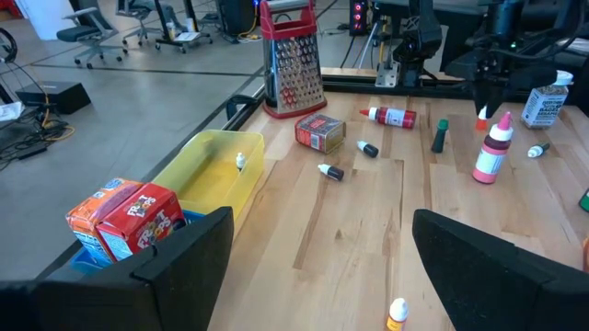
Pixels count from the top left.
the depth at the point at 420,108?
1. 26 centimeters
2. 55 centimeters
2
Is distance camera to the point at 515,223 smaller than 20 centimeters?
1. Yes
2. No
2
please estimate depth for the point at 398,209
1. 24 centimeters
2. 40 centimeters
2
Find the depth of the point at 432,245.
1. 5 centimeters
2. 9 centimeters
2
